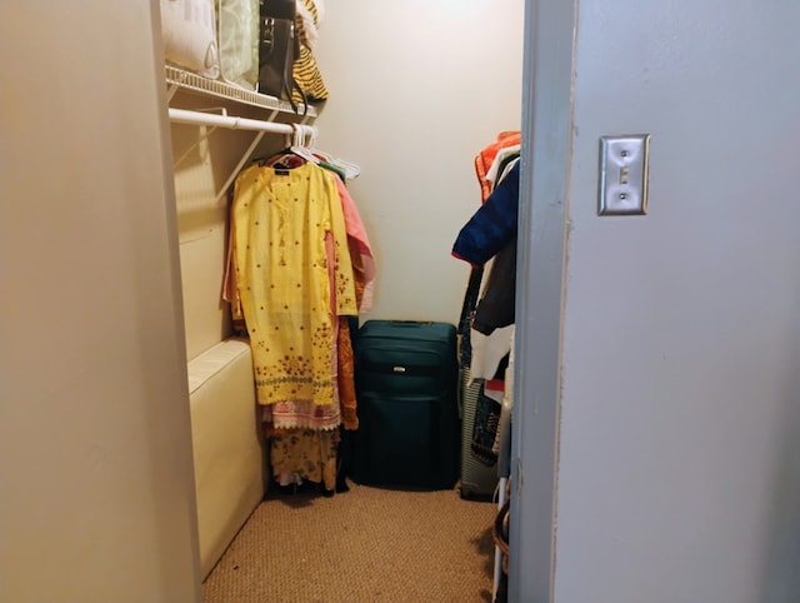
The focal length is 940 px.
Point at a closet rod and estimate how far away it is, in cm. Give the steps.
Location: (236, 123)
Edges: (170, 114), (315, 131)
Span in pixels = sqrt((315 - 170)^2 + (131 - 114)^2) = 146 px
Real span: about 52.5 cm
Depth = focal length * real span / span in pixels = 940 * 52.5 / 146 = 338.0 cm
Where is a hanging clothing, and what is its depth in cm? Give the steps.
Location: (291, 278)
Edges: (284, 170), (299, 400)
Span in pixels = sqrt((299 - 284)^2 + (400 - 170)^2) = 230 px
Real span: about 99.9 cm
Depth = focal length * real span / span in pixels = 940 * 99.9 / 230 = 408.3 cm
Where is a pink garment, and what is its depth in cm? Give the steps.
Location: (359, 242)
Edges: (336, 174), (371, 307)
Span in pixels = sqrt((371 - 336)^2 + (307 - 174)^2) = 138 px
Real span: about 61.6 cm
Depth = focal length * real span / span in pixels = 940 * 61.6 / 138 = 419.6 cm
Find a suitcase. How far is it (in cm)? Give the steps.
Location: (406, 404)
Edges: (404, 322), (409, 487)
Span in pixels = sqrt((409 - 404)^2 + (487 - 322)^2) = 165 px
Real span: about 76.7 cm
Depth = focal length * real span / span in pixels = 940 * 76.7 / 165 = 437.0 cm
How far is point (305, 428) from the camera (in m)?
4.28
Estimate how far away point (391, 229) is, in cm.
467.9
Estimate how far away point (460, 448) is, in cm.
450.0
